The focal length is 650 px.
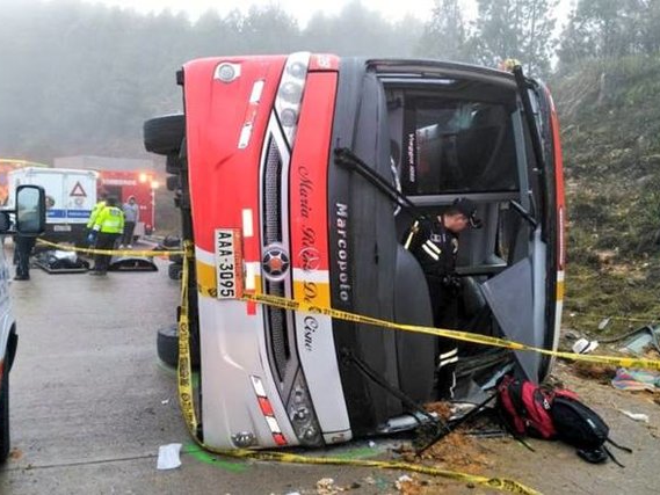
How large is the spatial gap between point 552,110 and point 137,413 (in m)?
3.36

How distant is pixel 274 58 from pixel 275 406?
1829 millimetres

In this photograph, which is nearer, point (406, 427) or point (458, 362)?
point (406, 427)

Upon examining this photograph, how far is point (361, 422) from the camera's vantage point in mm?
3543

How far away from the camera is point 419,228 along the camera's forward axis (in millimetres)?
3912

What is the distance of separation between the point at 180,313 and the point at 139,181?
19.8 m

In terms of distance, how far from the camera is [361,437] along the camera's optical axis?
3670 millimetres

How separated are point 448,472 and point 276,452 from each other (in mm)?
920

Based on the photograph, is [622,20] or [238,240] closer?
[238,240]

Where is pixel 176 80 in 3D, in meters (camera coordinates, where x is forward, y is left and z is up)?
(3.47, 0.82, 0.89)

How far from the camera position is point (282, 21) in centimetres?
7517

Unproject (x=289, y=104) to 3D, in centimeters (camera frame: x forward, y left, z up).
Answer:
(333, 21, 73)

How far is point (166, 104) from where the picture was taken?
210ft

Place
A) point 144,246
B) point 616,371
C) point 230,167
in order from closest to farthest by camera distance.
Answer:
point 230,167, point 616,371, point 144,246

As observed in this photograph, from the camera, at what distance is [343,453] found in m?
3.59

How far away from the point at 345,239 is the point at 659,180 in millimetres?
9356

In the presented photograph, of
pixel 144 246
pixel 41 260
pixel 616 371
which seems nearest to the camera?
pixel 616 371

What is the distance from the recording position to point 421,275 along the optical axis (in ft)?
12.0

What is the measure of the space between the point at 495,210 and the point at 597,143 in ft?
32.9

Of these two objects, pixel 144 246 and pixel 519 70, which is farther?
pixel 144 246

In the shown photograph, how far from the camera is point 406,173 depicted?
4882mm

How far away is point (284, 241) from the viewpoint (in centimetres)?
331

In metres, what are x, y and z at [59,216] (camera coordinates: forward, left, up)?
(17.15, 7.17, 0.83)
